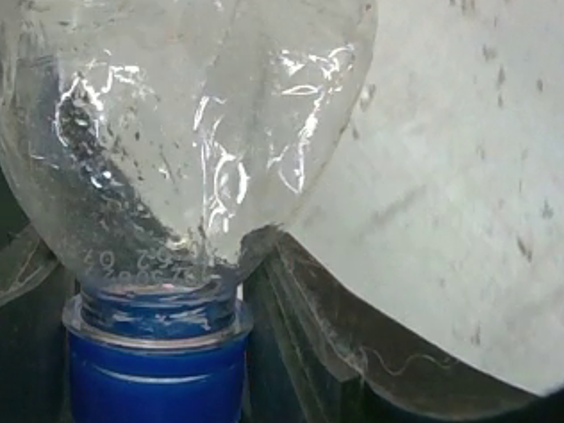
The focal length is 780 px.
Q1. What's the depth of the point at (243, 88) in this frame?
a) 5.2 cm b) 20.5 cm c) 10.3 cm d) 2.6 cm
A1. c

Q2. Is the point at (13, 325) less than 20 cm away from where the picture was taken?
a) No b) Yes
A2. b

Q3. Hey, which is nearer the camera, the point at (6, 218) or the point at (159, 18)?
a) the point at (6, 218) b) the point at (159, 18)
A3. b

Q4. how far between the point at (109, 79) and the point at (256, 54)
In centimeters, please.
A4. 2.0 cm.

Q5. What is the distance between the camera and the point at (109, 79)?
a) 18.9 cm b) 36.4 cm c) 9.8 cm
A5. c

